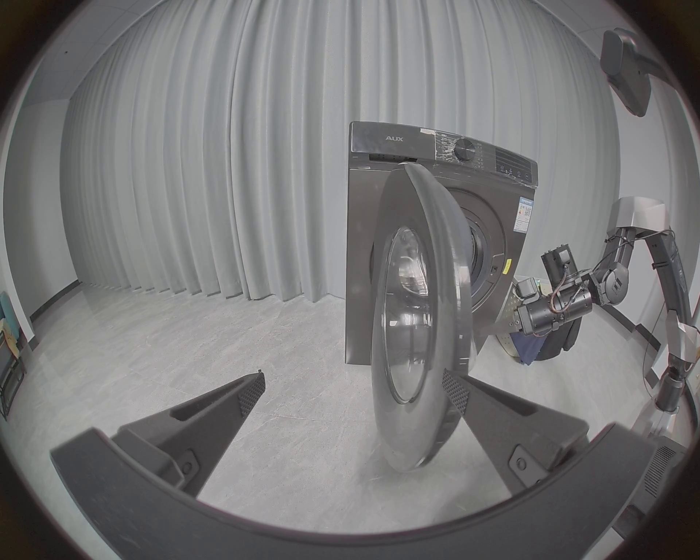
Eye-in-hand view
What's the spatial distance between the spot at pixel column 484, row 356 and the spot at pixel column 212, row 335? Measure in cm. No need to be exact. 139cm
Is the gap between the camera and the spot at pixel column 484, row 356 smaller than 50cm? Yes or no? No
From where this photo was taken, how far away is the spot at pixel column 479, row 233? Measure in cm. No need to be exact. 49cm
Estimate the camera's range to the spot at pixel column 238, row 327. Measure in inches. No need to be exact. 37in
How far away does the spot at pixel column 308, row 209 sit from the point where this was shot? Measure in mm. 939mm
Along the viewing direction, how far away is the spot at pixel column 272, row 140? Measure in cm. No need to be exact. 79cm
